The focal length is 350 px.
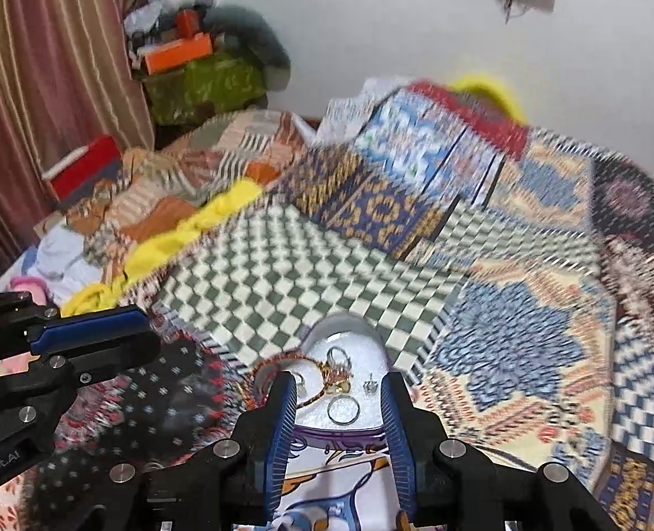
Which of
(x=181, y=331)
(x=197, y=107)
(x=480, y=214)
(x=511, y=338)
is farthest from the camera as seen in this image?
(x=197, y=107)

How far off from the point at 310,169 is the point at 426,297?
11.37 inches

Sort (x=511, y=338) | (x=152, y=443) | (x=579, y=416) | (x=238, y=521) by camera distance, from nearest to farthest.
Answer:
(x=238, y=521)
(x=579, y=416)
(x=152, y=443)
(x=511, y=338)

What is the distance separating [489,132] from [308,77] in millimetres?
1181

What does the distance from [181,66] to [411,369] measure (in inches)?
58.65

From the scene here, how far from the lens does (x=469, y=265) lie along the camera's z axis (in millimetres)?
351

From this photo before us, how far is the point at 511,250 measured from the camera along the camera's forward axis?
0.366 m

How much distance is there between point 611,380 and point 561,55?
3.833ft

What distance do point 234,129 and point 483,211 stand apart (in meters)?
0.819

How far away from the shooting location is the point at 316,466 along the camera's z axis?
0.208m

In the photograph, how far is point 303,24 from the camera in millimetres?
1282

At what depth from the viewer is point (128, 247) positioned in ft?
2.057

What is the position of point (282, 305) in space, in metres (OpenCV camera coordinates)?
(-0.041, 0.036, 0.317)

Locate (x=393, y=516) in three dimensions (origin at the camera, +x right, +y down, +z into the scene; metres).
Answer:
(0.037, 0.138, 0.153)

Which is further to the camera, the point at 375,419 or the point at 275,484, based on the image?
the point at 375,419

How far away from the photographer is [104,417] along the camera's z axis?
9.24 inches

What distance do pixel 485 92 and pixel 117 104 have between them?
1663mm

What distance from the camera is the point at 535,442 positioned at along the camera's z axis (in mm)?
175

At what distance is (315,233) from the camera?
1.311 ft

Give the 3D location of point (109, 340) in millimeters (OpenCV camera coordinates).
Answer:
(-89, 28, 119)

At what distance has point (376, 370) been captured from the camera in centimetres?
23.7

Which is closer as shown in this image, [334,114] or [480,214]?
[480,214]
